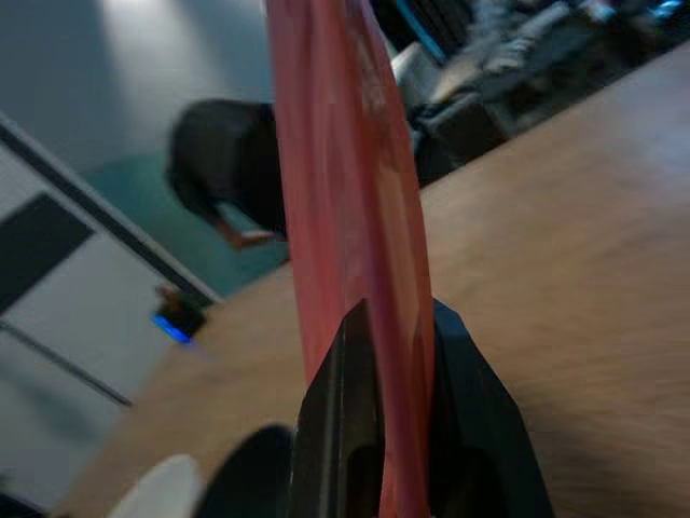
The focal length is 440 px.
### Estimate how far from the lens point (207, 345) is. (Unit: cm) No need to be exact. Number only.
70

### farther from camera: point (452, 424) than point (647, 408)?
no

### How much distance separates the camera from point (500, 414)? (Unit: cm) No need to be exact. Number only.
7

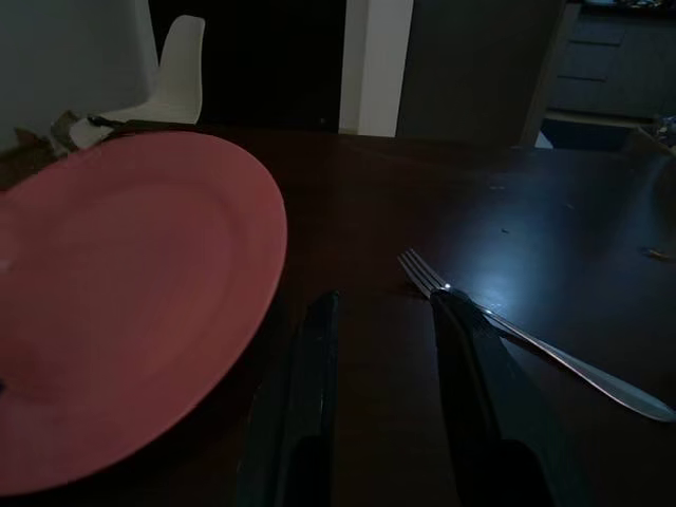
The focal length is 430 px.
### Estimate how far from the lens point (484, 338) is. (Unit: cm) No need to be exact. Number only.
8

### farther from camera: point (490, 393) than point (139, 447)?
no

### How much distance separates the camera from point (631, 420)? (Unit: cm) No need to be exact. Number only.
20

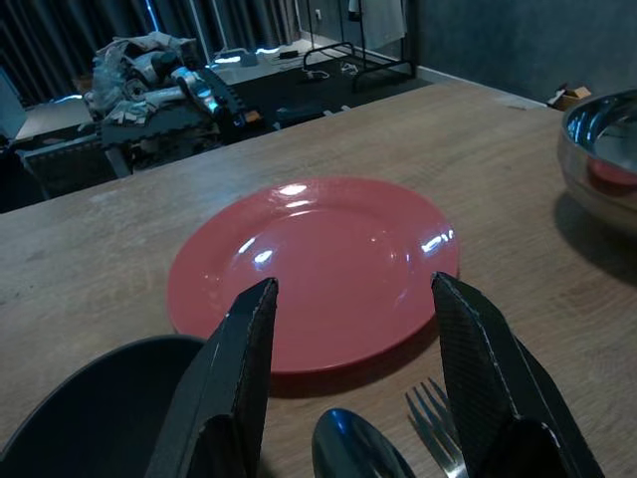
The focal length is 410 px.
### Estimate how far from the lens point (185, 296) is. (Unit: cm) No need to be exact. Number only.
27

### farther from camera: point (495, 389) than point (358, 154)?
no

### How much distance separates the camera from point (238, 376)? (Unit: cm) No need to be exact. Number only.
7

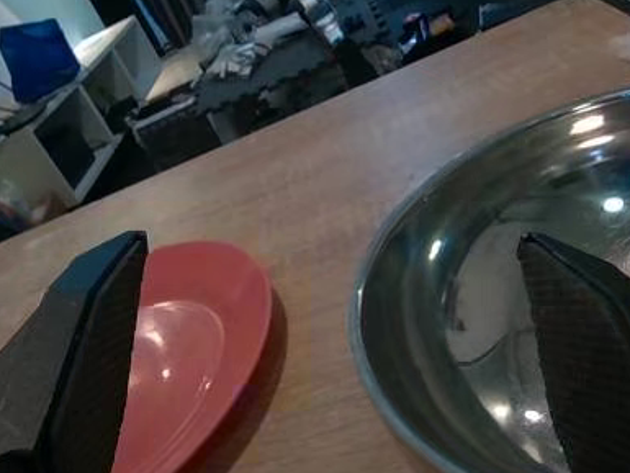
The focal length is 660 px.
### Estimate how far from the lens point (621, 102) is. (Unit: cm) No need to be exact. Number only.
24

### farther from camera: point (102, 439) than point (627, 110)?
no

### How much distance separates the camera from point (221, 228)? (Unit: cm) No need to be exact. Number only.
43

